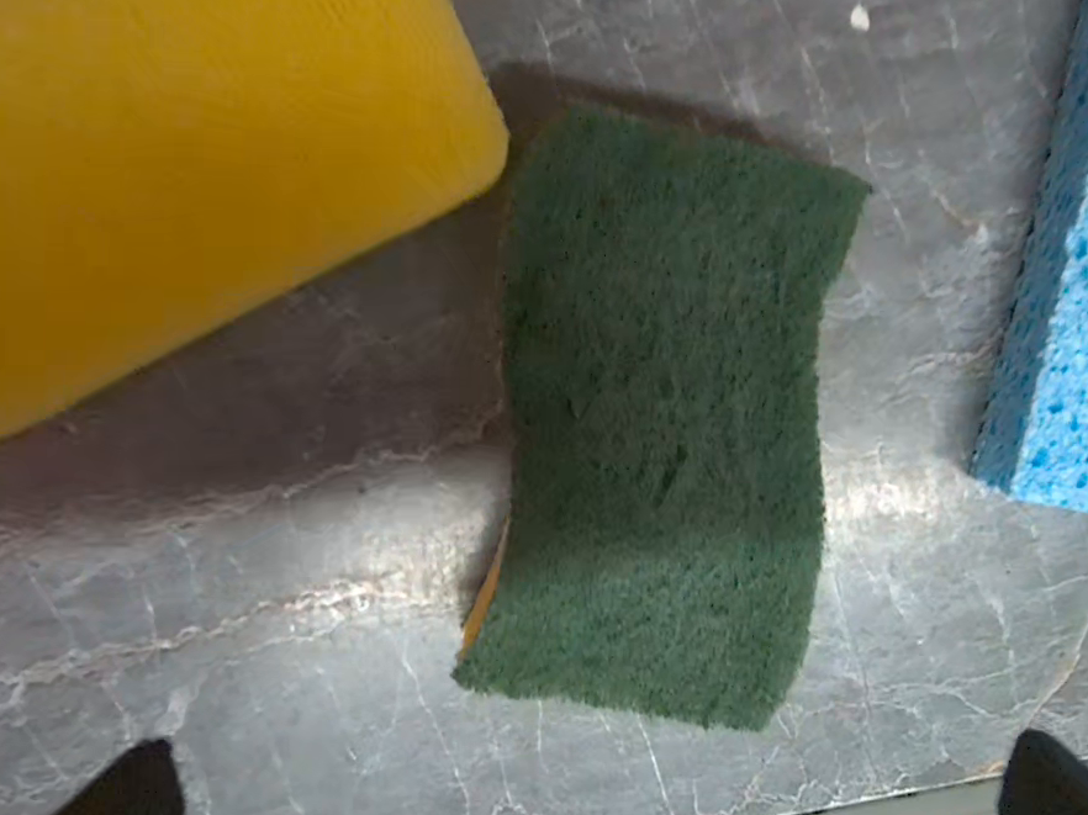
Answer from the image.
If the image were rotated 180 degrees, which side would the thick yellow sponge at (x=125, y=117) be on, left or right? Right.
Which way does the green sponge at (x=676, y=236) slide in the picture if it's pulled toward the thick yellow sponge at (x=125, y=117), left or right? Left.
